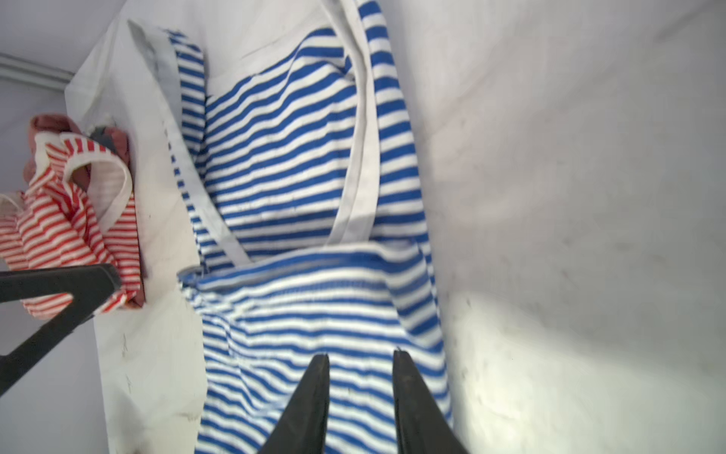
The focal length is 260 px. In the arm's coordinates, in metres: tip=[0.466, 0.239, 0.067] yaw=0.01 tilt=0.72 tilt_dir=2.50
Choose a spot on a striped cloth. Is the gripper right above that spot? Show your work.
Striped cloth: pixel (296, 167)
Spot straight below the gripper: (391, 333)
Gap right in the picture ≈ -0.072 m
Gap up in the picture ≈ 0.078 m
Picture right, in the arm's axes = (cos(yaw), sin(yaw)) = (cos(0.01), sin(0.01)) = (1.000, 0.010)
Picture up, in the arm's axes = (-sin(yaw), cos(yaw)) = (-0.010, 1.000)
Move = gap right · picture right + gap up · picture up = -0.072 · (1.000, 0.010) + 0.078 · (-0.010, 1.000) = (-0.073, 0.077) m
Goal = tip + move = (0.466, 0.239) + (-0.073, 0.077) = (0.393, 0.316) m
Distance to move = √((-0.073)² + 0.077²) = 0.106 m
Lined up (within 0.02 m)? 0.106 ≥ 0.02, so no
